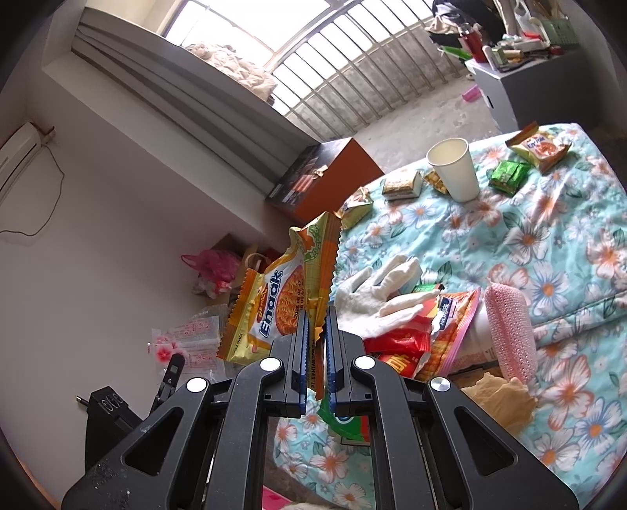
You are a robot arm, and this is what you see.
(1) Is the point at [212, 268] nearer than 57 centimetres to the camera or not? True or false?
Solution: False.
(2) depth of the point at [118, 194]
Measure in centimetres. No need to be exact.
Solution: Approx. 113 centimetres.
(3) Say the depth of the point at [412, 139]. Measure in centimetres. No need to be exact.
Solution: Approx. 140 centimetres.
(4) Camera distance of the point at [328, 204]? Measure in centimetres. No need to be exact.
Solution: Approx. 101 centimetres.
